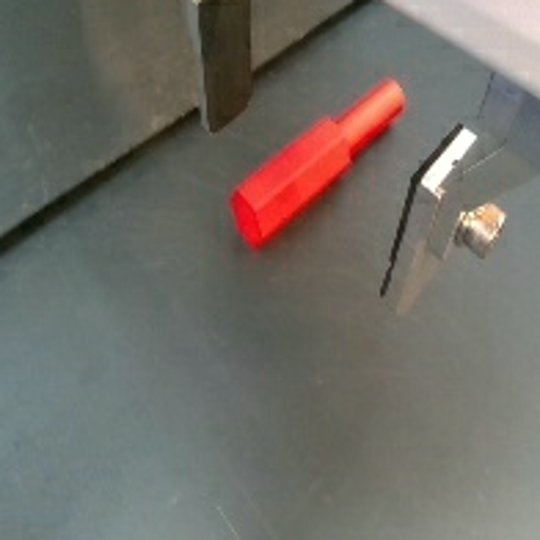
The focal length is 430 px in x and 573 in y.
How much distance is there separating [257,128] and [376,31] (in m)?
0.102

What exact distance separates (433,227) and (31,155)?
16.5 centimetres

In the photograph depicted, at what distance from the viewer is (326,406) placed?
0.517 feet

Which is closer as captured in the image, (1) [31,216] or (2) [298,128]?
(1) [31,216]

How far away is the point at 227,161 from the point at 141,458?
0.113m

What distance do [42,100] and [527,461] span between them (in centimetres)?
21.9

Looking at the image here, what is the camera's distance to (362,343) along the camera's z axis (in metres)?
0.170

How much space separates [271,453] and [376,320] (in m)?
0.059

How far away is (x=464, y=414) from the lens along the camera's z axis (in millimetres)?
157

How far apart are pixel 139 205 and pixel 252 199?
0.059 m

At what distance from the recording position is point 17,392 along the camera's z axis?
0.521 feet

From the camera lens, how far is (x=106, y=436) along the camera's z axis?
152mm

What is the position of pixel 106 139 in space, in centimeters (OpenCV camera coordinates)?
(-7.5, -4.5, 20.0)

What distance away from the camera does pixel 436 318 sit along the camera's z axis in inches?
6.90

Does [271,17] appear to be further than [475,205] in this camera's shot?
Yes

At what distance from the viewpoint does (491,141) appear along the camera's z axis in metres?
0.093

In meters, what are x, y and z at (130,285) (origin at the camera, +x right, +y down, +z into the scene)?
(-0.058, 0.005, 0.181)

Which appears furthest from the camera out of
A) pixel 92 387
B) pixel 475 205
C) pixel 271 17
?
pixel 271 17

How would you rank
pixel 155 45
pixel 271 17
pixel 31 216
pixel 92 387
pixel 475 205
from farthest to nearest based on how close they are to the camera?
1. pixel 271 17
2. pixel 155 45
3. pixel 31 216
4. pixel 92 387
5. pixel 475 205

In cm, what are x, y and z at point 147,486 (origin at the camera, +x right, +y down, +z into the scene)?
(-4.1, 5.4, 14.4)

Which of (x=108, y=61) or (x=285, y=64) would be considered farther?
(x=285, y=64)

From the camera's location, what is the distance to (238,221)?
0.187 metres

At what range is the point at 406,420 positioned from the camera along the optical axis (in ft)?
0.511
